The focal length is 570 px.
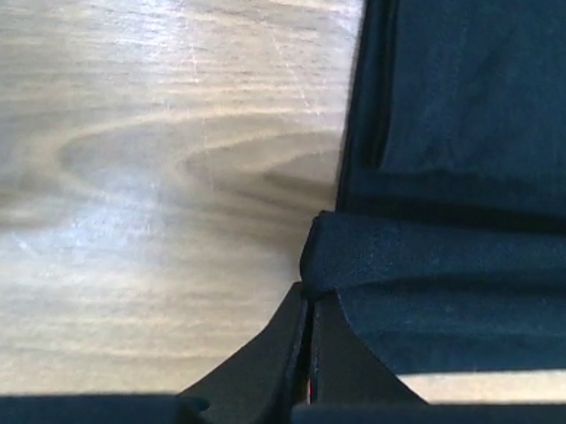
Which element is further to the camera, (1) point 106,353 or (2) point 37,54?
(1) point 106,353

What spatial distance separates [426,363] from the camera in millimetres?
199

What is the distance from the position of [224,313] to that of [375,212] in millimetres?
59

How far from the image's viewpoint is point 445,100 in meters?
0.165

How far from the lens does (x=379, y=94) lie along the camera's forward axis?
165mm

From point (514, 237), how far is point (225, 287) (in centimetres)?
9.5

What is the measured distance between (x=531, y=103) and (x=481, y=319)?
0.235 feet

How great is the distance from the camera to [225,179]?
0.565ft

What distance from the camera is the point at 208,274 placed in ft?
0.600

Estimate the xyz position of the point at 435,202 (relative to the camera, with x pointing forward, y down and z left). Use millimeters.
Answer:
(178, -3, -48)

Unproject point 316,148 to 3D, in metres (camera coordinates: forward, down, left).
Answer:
(0.171, -0.019, -0.010)

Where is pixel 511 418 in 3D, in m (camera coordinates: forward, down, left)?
(0.032, 0.012, -0.013)

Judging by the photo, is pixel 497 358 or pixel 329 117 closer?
pixel 329 117

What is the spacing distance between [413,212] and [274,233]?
0.145 ft

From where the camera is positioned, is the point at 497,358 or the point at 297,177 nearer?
the point at 297,177

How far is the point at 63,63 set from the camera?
0.512ft

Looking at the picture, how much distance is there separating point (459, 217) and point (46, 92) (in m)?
0.126

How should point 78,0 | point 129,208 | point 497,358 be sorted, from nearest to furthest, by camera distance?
point 78,0
point 129,208
point 497,358

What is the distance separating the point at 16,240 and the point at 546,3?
0.168 metres

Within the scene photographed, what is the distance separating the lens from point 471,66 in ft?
0.537

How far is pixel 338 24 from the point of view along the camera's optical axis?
159 millimetres

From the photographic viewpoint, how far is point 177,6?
15.4 cm

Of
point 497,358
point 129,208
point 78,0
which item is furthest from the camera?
point 497,358
